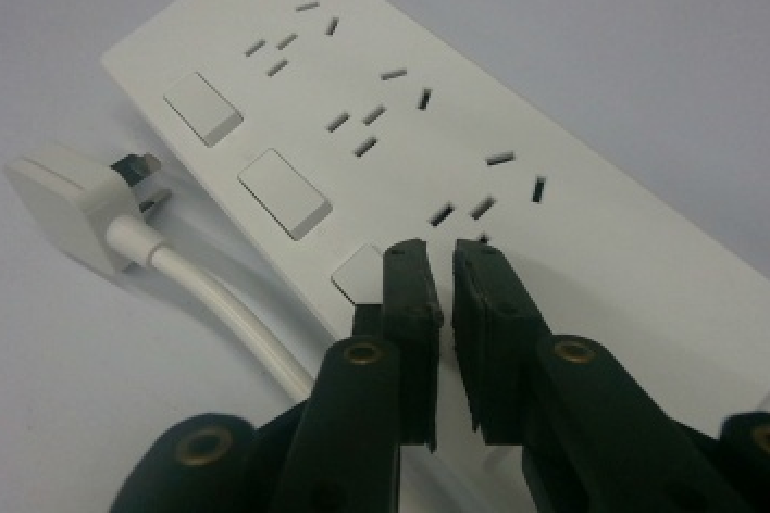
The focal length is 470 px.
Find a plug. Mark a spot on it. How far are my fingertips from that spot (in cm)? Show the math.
Where the fingertips would meet: pixel (434, 279), depth ≈ 11.2 cm
Plug: pixel (77, 194), depth ≈ 13.2 cm
Forward = object depth - fingertip depth = 13.2 - 11.2 = 2.0 cm
Right of the fingertips ≈ -9.9 cm
Down from the fingertips ≈ -2.3 cm
Straight-line distance = √(forward² + right² + down²) = √(2.0² + (-9.9)² + (-2.3)²) = 10.4 cm
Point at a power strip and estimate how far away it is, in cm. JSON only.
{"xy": [357, 146], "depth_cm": 13.7}
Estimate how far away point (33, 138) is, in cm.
19.1
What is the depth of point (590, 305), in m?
0.111
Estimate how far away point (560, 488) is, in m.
0.064
